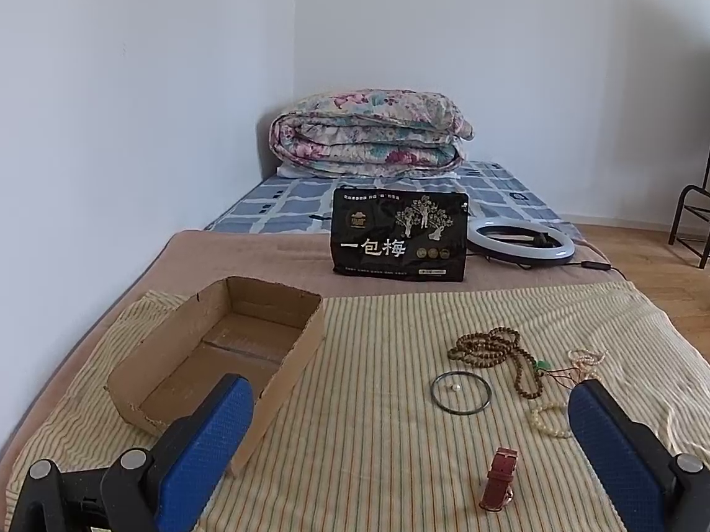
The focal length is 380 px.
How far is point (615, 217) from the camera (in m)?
2.043
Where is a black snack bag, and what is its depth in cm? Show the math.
Pixel: (383, 234)
Opposite edges: (331, 231), (465, 238)
Apparent span = √((465 - 331)² + (238 - 231)²) = 134 px
True span ≈ 23.5 cm
Depth = focal length · true span / apparent span = 380 · 23.5 / 134 = 66.6 cm
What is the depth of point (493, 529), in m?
0.272
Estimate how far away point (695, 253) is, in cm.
176.2
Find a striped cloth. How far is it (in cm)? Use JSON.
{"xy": [352, 510], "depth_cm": 28.7}
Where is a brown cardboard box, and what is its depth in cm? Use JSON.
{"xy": [259, 331], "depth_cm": 49.6}
